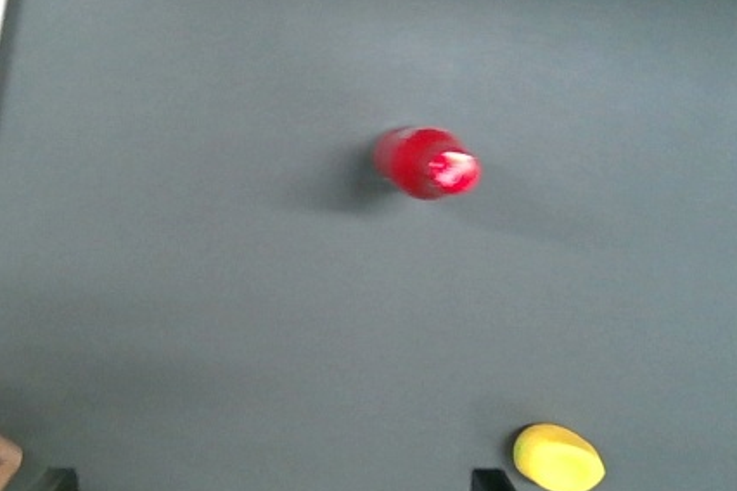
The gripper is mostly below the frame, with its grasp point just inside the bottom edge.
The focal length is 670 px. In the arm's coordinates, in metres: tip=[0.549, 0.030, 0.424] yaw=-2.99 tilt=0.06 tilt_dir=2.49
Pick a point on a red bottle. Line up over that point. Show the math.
Red bottle: at (429, 165)
Spot straight below the gripper: (278, 227)
Gap right in the picture ≈ 0.097 m
Gap up in the picture ≈ 0.060 m
Picture right, in the arm's axes = (cos(yaw), sin(yaw)) = (cos(-2.99), sin(-2.99)) = (-0.989, -0.151)
Picture up, in the arm's axes = (-sin(yaw), cos(yaw)) = (0.151, -0.989)
Move = gap right × picture right + gap up × picture up = 0.097 × (-0.989, -0.151) + 0.060 × (0.151, -0.989) = (-0.087, -0.074) m
Target = tip + move = (0.549, 0.030) + (-0.087, -0.074) = (0.462, -0.044) m
Length of the move = √((-0.087)² + (-0.074)²) = 0.114 m
Lined up before the move (within 0.02 m)? 0.114 ≥ 0.02, so no
